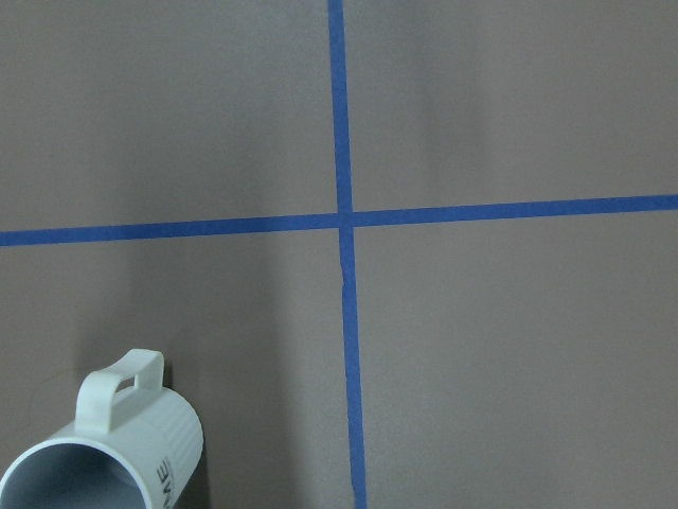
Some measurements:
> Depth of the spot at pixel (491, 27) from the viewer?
It's 32.0 cm away.
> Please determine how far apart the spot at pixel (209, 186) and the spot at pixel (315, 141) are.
Best guess: 7.8 cm.
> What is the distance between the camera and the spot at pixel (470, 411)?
It's 33.6 cm away.
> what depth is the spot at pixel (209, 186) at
I'd say 33.1 cm.
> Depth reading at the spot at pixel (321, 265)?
It's 33.3 cm away.
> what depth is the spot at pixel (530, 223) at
Roughly 32.8 cm.
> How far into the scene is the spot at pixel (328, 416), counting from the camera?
That's 33.9 cm.
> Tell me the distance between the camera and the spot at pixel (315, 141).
The spot at pixel (315, 141) sits about 32.8 cm away.
